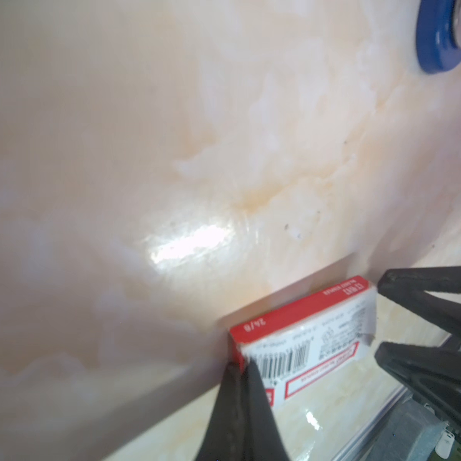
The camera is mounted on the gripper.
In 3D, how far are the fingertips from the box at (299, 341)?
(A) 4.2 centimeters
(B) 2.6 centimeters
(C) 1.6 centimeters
(B)
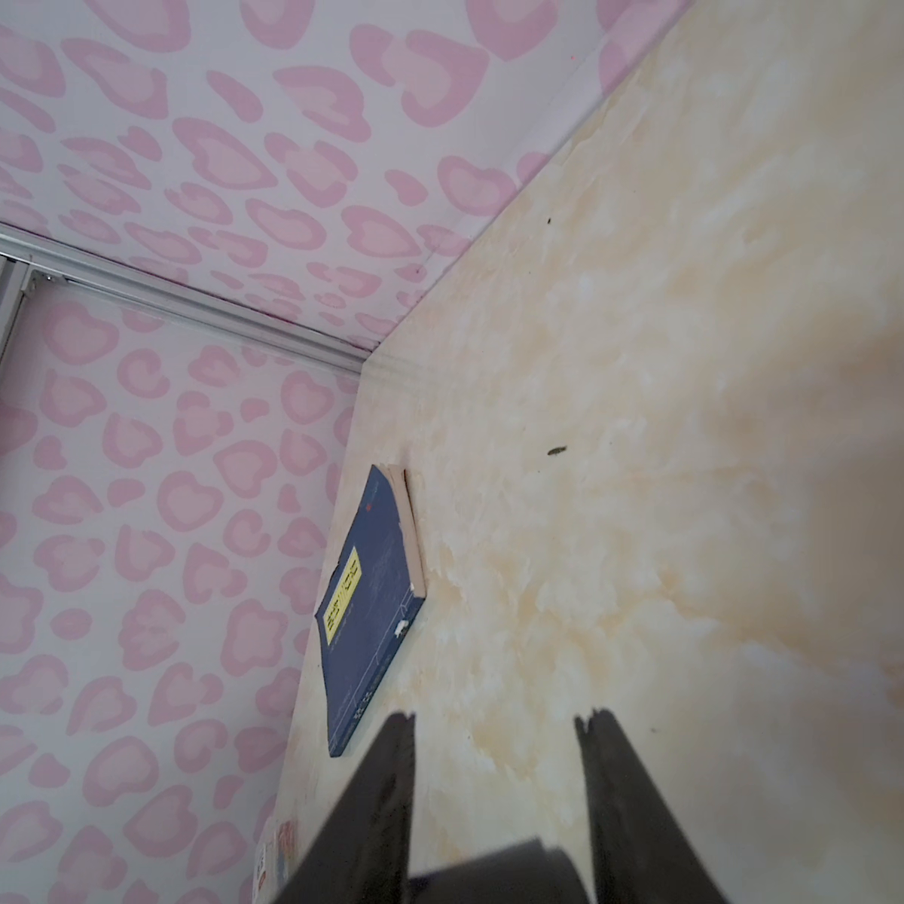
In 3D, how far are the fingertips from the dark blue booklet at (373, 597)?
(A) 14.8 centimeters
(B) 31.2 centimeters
(B)
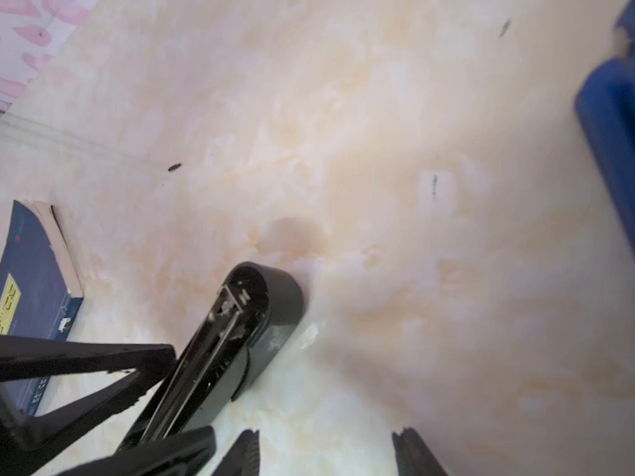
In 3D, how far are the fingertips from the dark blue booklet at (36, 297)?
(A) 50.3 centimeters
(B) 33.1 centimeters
(B)
